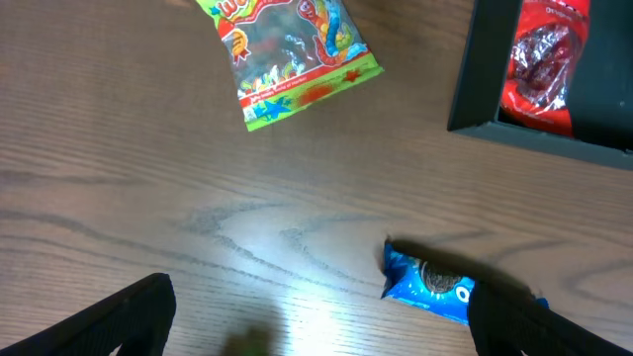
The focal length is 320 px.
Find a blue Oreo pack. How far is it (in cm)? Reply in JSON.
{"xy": [425, 286], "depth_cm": 29.9}
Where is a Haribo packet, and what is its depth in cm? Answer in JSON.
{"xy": [302, 57], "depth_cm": 29.5}
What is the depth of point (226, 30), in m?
0.302
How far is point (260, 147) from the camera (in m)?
0.328
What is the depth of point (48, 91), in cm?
31.8
